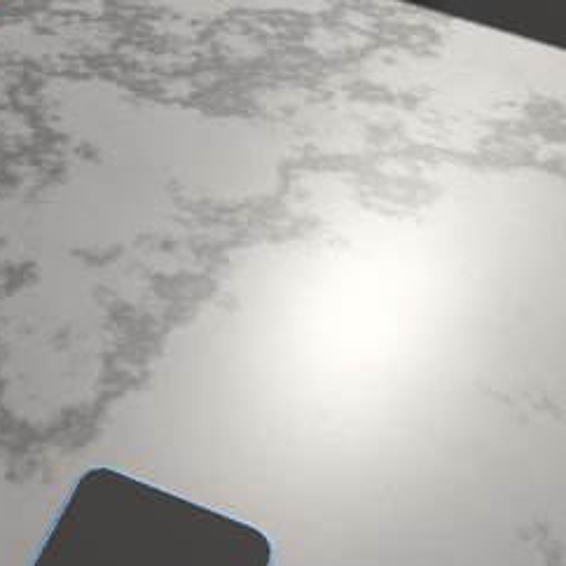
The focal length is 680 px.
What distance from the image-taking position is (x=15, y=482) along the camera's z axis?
22.9 cm

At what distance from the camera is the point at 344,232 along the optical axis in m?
0.380

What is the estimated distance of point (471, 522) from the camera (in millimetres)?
268

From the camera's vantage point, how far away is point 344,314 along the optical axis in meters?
0.335

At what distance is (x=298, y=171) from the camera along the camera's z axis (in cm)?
41.2

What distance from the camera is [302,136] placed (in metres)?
0.439

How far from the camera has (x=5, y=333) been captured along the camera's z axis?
27.8cm

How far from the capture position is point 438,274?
14.65 inches

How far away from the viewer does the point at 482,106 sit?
0.509 meters
